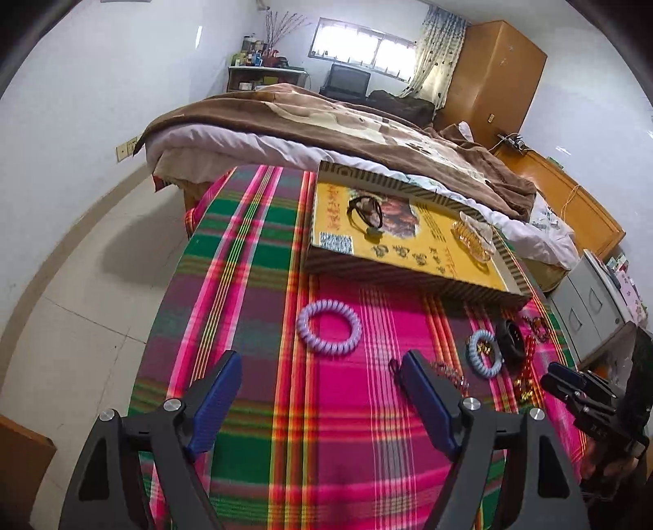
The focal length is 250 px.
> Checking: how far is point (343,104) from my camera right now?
That's 1517 mm.
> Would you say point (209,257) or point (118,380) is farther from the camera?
The farther one is point (118,380).
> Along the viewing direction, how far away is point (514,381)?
Estimated at 209 mm.
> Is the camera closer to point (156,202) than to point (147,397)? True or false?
false
